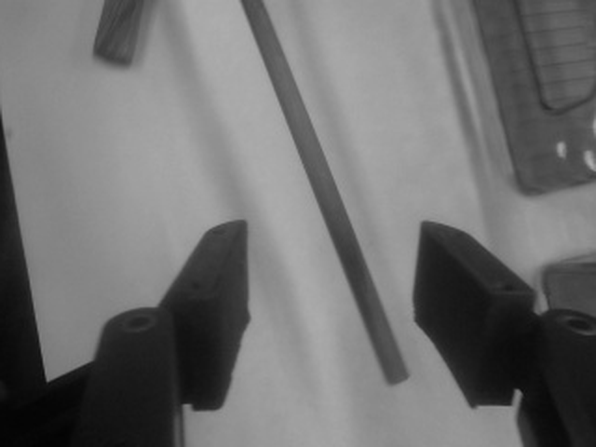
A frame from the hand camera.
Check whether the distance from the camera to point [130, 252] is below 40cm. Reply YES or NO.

YES.

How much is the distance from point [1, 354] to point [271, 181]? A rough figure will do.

About 17cm apart.

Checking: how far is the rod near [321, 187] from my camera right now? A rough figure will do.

20cm from the camera.

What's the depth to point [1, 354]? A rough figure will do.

I'd say 21cm.

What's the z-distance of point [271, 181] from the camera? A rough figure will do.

Approximately 20cm.

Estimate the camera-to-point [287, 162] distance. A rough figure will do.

20cm, roughly.

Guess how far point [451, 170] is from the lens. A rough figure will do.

Approximately 21cm.

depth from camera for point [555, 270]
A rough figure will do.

Roughly 21cm.

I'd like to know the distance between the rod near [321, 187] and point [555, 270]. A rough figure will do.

Roughly 13cm.

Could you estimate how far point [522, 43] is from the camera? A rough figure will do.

It's about 19cm away.

